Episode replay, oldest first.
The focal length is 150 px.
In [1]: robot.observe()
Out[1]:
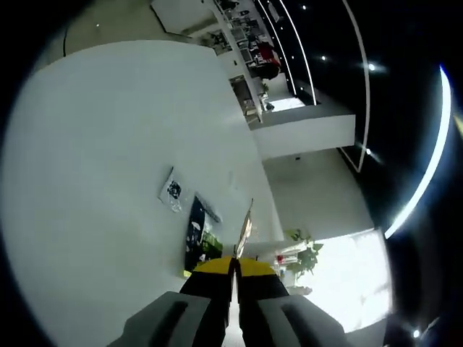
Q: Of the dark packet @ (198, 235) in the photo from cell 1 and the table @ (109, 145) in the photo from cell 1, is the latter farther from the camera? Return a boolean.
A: false
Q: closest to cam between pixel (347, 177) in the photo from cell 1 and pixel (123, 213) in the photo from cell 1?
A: pixel (123, 213) in the photo from cell 1
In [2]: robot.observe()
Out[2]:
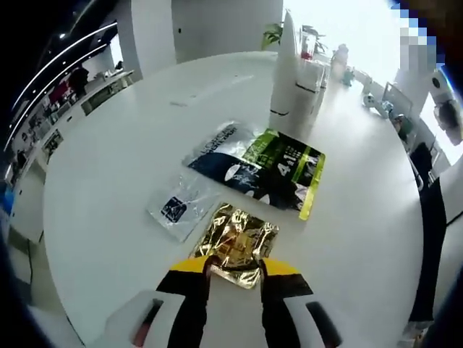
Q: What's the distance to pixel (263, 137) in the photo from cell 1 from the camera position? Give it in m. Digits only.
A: 2.575
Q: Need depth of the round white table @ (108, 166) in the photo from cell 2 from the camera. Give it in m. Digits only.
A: 0.188
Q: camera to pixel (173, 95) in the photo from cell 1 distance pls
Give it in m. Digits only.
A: 0.247
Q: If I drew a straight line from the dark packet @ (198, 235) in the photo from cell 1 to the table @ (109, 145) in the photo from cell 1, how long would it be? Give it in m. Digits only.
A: 0.201
